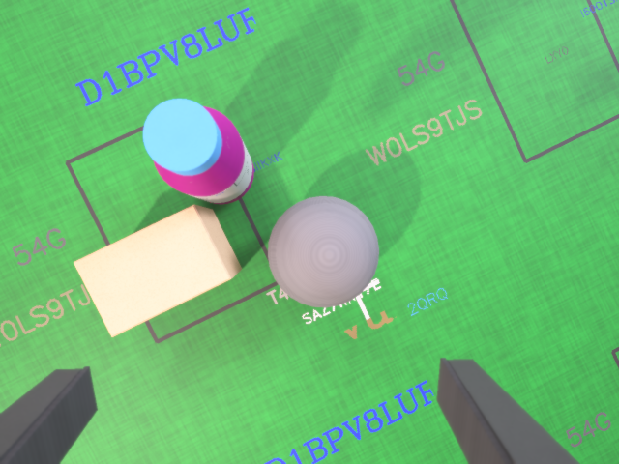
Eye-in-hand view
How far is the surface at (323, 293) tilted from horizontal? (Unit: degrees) ~40 degrees
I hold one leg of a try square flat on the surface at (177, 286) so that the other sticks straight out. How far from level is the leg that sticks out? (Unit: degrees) ~90 degrees
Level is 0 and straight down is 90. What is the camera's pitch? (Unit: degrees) ~86 degrees
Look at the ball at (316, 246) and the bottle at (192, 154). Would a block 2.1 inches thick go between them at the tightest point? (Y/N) N
